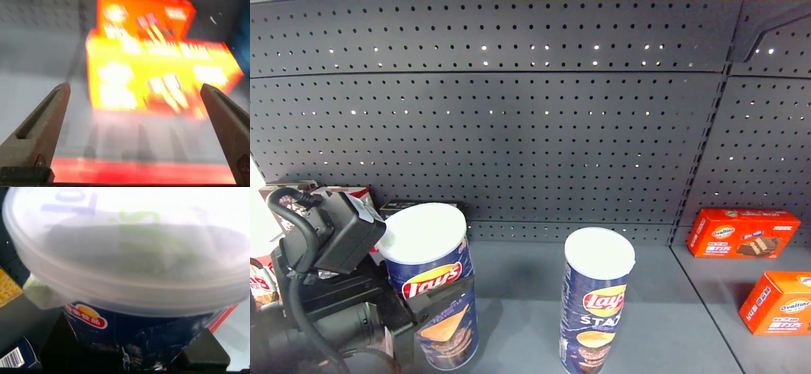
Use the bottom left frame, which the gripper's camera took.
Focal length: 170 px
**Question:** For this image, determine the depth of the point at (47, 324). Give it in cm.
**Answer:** It's roughly 28.1 centimeters from the lens.

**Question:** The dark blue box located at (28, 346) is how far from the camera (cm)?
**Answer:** I'd estimate 15.9 centimeters.

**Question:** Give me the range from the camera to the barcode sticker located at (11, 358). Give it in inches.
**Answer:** Looks like 5.9 inches.

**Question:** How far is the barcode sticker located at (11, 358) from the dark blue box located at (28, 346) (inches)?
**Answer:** roughly 0.7 inches

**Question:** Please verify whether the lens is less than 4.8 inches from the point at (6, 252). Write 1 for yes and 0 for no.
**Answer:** 0

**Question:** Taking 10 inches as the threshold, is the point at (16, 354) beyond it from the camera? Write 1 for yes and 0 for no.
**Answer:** 0

